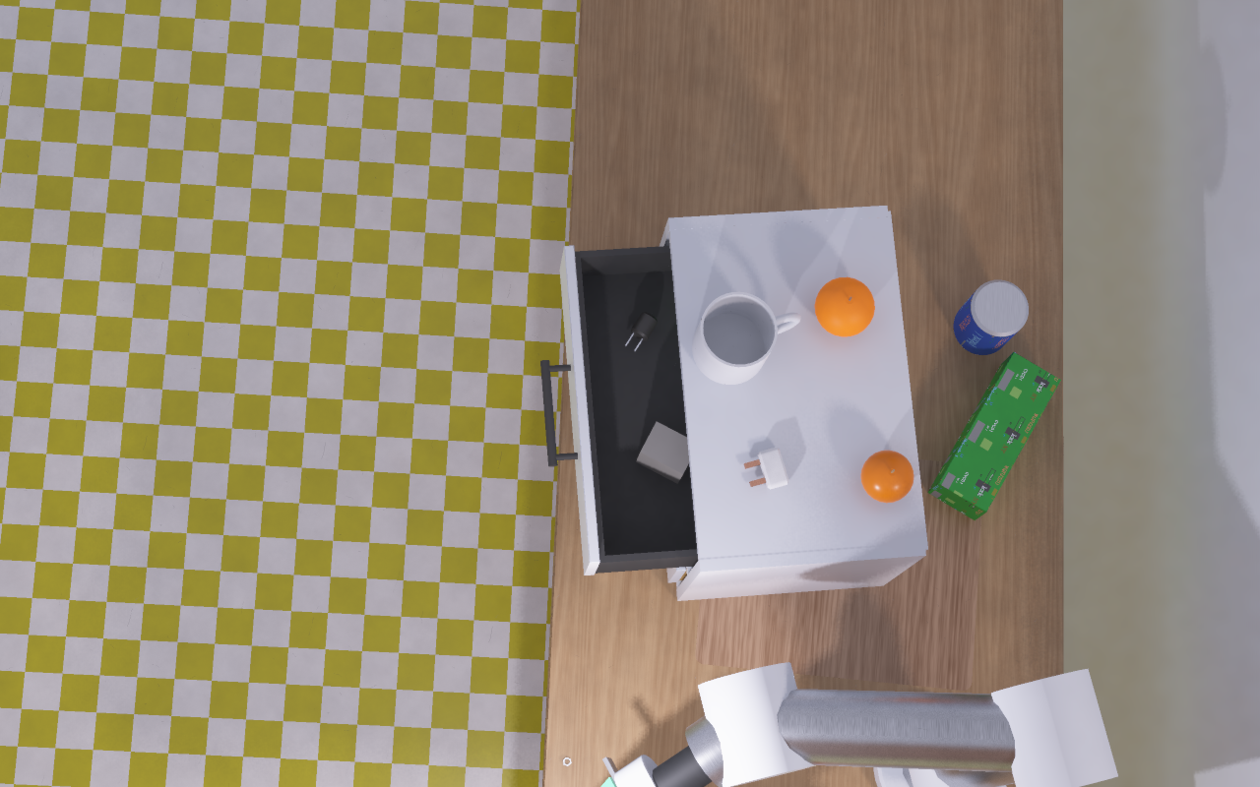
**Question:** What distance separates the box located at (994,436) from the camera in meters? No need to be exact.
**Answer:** 2.9 m

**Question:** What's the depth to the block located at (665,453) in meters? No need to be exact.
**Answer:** 2.7 m

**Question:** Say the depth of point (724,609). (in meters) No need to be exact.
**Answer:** 2.9 m

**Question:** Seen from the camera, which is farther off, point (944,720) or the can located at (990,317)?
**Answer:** The can located at (990,317)

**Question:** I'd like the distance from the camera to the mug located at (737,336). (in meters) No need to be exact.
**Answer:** 2.7 m

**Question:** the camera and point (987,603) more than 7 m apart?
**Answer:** No

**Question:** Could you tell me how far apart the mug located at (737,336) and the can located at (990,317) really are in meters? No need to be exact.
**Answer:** 0.4 m

